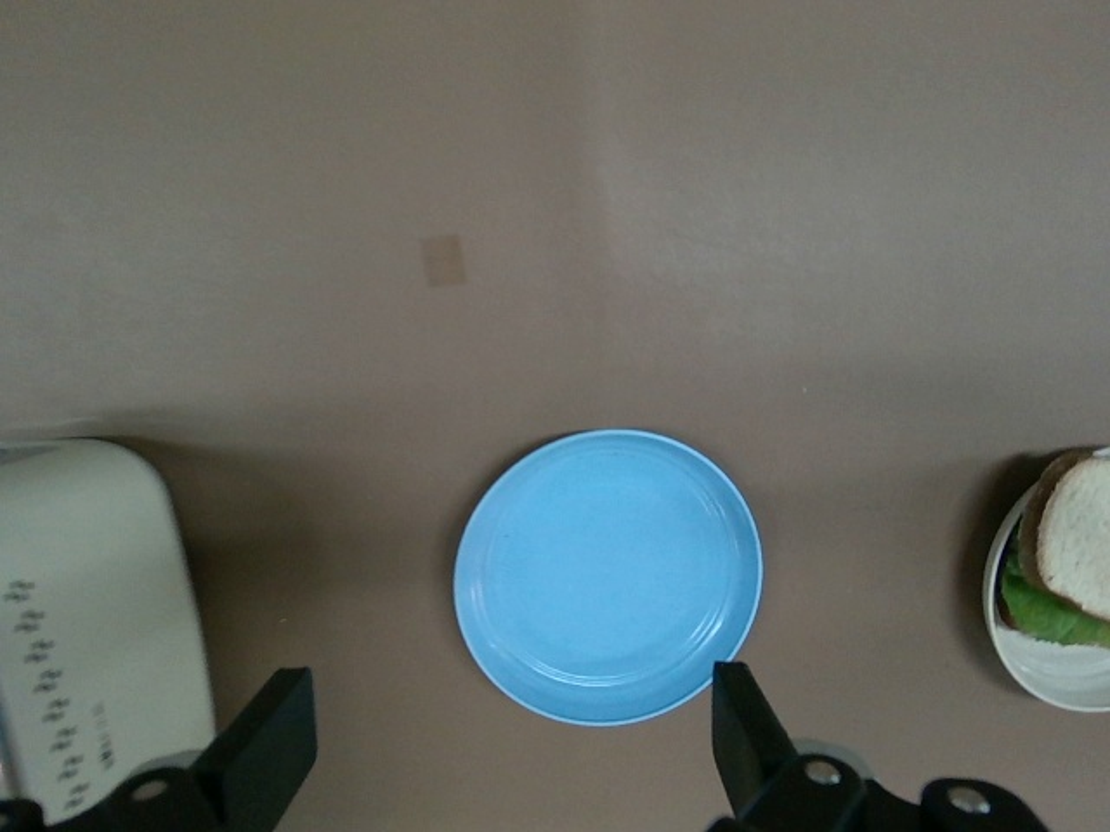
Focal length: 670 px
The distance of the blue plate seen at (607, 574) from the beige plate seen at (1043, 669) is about 0.336 m.
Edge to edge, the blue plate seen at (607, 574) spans 0.201 m.
